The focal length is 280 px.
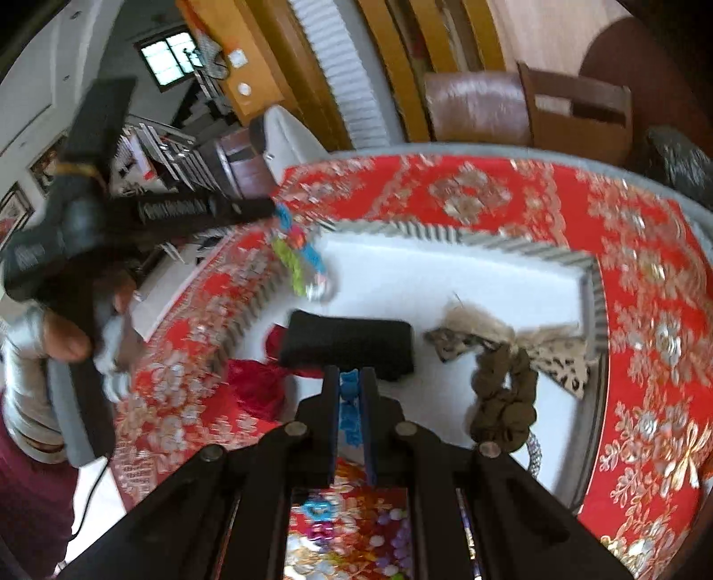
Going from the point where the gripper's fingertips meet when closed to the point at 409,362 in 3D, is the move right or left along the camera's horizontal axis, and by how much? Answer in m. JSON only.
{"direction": "right", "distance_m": 0.048}

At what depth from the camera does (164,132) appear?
171.9cm

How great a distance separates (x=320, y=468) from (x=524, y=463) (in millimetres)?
163

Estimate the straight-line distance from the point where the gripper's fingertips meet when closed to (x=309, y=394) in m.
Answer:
0.114

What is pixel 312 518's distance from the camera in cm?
15.7

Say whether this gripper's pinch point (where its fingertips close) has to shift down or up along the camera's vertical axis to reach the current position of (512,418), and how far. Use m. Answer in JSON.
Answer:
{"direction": "down", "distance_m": 0.032}

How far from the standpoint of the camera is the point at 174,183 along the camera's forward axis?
7.318 feet

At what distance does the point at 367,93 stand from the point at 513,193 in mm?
864

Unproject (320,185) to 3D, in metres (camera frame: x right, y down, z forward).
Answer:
(-0.048, -0.241, 0.512)

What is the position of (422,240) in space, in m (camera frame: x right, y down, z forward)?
(0.083, -0.069, 0.279)

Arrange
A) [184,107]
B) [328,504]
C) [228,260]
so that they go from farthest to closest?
[184,107], [228,260], [328,504]

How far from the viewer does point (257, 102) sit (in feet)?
3.111

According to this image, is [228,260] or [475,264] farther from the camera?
[228,260]

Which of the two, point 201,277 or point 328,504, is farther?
point 201,277

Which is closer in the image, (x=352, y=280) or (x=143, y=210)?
(x=143, y=210)

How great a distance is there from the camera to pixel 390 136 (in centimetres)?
98.5

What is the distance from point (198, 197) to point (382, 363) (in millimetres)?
165

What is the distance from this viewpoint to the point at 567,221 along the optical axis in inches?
9.71

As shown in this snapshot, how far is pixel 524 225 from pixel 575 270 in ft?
0.329

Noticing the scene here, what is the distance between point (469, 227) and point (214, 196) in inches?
11.18

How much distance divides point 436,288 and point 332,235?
15.8cm

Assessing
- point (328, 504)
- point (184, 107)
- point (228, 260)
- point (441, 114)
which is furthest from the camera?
point (184, 107)

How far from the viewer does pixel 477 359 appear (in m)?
0.196

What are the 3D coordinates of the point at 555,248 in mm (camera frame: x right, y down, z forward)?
(195, -52, 192)

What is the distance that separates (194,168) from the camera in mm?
1837

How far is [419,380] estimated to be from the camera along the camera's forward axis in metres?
0.205

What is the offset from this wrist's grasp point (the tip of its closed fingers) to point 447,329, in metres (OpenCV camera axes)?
(0.074, -0.019, 0.060)
